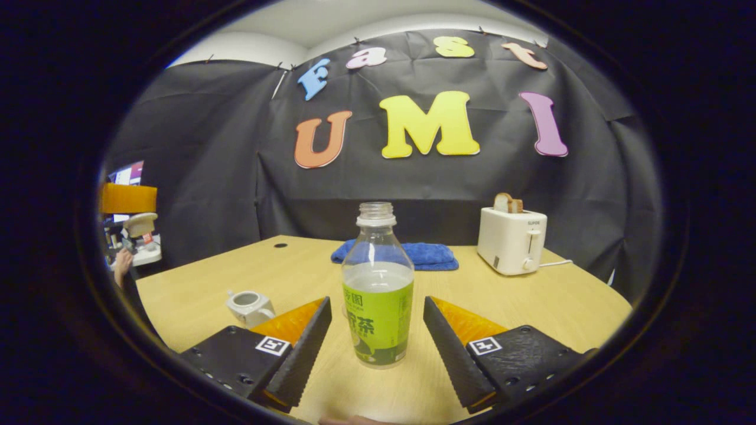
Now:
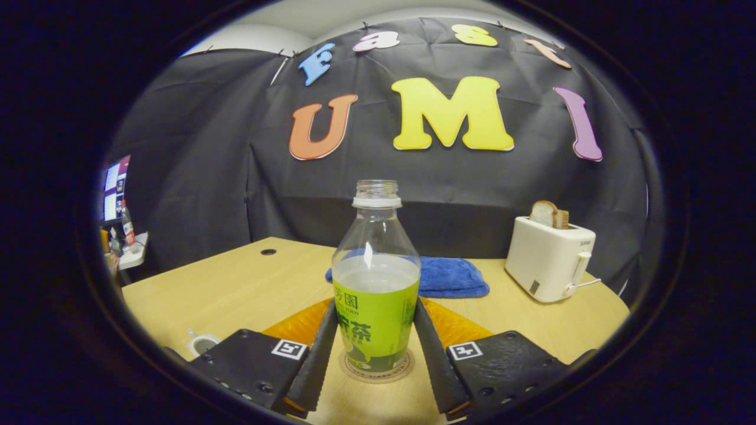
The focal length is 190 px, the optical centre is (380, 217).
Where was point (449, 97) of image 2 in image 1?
[426, 111]
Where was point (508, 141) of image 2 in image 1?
[475, 146]
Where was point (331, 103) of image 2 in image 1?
[329, 118]
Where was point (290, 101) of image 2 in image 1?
[292, 114]
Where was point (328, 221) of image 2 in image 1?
[331, 219]
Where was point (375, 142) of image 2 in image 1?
[367, 152]
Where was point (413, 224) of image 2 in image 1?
[399, 217]
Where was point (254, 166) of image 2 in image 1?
[262, 173]
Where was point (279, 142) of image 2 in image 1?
[285, 152]
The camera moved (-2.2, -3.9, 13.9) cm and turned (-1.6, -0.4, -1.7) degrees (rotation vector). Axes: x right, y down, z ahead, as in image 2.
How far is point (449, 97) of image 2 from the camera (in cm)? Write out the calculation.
Match in image 1: (426, 111)
Lens distortion: too large to triangulate
Depth ≈ 45.6 cm
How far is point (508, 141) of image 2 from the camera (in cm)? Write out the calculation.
Match in image 1: (475, 146)
Lens distortion: too large to triangulate
Depth ≈ 39.7 cm
